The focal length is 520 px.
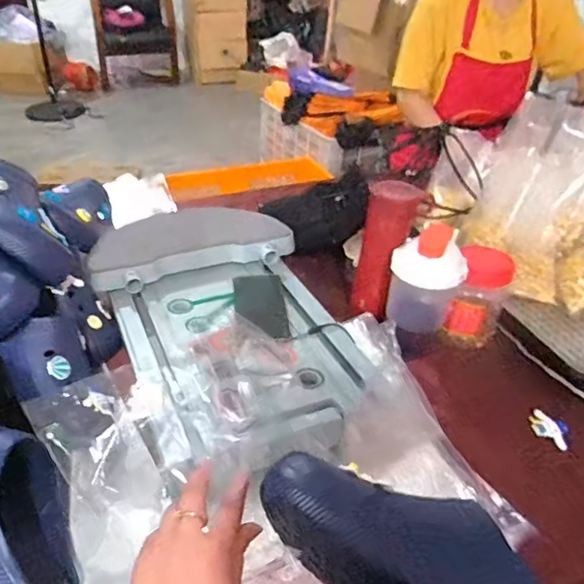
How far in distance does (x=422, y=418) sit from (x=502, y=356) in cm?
24.1

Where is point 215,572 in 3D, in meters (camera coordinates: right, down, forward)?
(-0.052, 0.189, 0.331)

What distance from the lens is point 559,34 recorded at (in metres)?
1.568

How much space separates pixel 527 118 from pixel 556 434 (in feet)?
2.332

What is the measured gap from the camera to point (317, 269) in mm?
1070

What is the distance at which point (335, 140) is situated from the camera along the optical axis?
9.484 feet

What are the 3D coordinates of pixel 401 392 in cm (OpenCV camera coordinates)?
(13.5, 13.1, 67.9)

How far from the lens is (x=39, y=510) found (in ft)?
1.683

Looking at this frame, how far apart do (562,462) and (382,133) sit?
2.262 metres

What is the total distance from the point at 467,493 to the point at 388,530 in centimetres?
26.8

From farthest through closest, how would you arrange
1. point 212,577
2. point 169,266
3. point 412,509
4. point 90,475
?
point 169,266, point 90,475, point 412,509, point 212,577

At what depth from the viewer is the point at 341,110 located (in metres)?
2.824

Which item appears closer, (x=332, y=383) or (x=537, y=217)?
(x=332, y=383)

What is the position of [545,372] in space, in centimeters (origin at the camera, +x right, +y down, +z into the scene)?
(36.3, 12.3, 81.1)

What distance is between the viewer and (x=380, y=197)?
0.775 m

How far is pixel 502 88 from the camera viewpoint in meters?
1.547

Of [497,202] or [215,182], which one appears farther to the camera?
[215,182]

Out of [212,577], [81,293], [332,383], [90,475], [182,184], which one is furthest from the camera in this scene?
[182,184]

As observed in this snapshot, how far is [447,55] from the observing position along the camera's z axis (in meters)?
1.552

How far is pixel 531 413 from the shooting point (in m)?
0.748

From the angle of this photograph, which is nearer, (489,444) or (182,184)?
(489,444)

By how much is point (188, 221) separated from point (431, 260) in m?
0.421

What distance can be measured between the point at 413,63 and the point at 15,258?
133.0 centimetres
